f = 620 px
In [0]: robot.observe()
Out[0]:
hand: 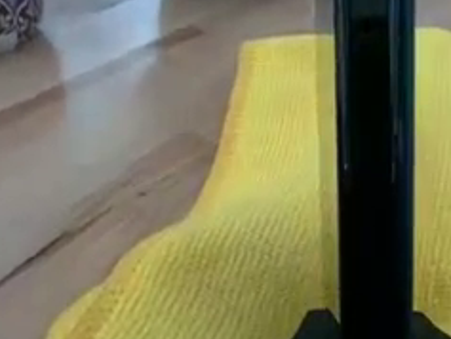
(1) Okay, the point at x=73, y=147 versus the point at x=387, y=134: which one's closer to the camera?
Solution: the point at x=387, y=134
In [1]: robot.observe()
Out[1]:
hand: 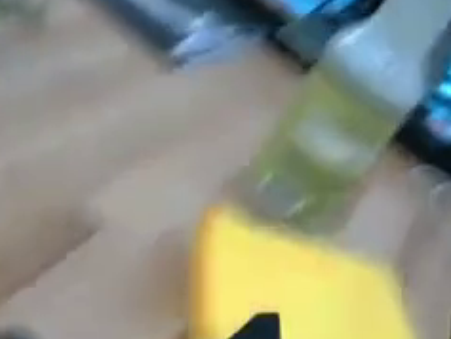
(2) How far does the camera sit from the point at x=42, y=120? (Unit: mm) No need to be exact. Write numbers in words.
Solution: four hundred twenty-eight millimetres
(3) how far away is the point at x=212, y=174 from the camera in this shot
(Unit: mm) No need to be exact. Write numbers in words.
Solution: four hundred eighty-four millimetres
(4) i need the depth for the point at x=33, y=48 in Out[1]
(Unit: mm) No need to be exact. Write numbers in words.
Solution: four hundred seventy-seven millimetres
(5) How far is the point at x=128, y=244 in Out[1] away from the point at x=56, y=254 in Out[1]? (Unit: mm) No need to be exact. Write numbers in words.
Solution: forty-eight millimetres
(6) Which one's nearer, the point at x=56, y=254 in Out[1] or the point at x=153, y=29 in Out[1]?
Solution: the point at x=56, y=254 in Out[1]
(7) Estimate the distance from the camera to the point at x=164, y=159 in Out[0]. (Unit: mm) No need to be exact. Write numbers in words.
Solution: three hundred sixteen millimetres
